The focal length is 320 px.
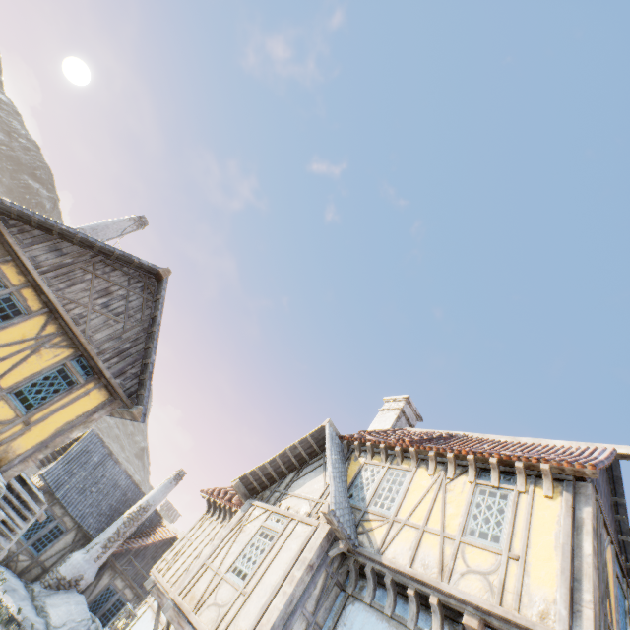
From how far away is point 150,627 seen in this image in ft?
33.7

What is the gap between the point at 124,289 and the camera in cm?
988

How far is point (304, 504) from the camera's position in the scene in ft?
29.9

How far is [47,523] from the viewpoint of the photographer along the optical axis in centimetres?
1591

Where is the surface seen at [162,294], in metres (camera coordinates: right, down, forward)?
(-4.82, -0.64, 9.99)

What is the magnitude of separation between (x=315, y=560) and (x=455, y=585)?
2942mm

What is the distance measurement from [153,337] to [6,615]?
12231 millimetres

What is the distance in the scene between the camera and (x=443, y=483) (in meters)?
7.80

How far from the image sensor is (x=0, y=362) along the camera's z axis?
7891 millimetres

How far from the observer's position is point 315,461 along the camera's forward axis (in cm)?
1072

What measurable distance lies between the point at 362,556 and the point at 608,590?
4.48m

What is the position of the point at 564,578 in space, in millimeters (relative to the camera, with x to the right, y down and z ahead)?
(4106, 4333, 5184)

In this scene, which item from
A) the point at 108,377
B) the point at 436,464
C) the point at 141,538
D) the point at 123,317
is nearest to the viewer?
the point at 436,464

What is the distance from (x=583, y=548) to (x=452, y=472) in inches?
106

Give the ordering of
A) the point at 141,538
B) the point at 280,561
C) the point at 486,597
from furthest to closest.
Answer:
the point at 141,538 > the point at 280,561 > the point at 486,597

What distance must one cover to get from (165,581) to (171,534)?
9517 millimetres

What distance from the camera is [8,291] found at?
820cm

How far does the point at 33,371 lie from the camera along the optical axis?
8.28m

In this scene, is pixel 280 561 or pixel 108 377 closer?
pixel 280 561

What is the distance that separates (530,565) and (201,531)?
37.7 feet

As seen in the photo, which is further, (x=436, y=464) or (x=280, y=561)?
(x=436, y=464)

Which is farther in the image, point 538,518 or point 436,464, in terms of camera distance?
point 436,464

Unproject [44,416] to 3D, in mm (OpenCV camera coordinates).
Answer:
(-7064, 2663, 8234)
